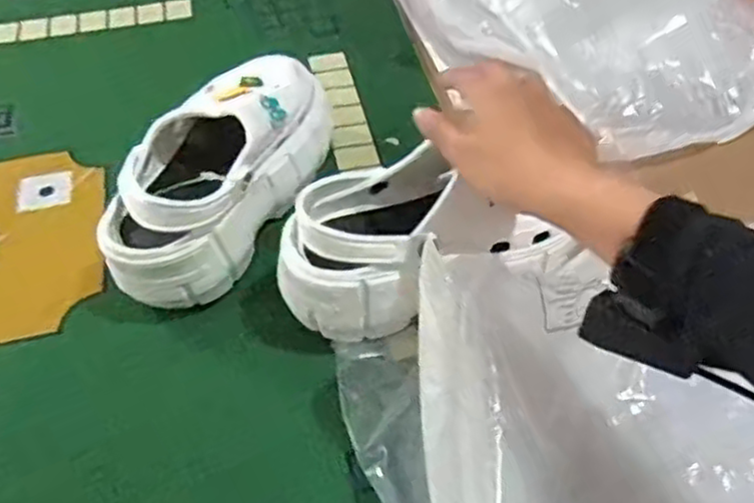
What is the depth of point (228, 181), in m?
0.53
